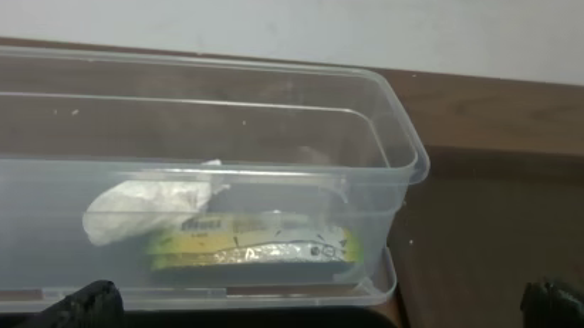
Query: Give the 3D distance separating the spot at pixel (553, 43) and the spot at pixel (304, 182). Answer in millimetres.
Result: 526 mm.
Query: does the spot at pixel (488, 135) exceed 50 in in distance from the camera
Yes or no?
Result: No.
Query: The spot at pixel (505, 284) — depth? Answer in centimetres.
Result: 31.8 cm.
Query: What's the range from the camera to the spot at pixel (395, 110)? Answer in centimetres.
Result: 29.2 cm.
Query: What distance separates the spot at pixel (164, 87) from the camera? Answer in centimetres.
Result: 34.3 cm.
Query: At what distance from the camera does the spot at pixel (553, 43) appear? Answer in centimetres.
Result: 59.8 cm.
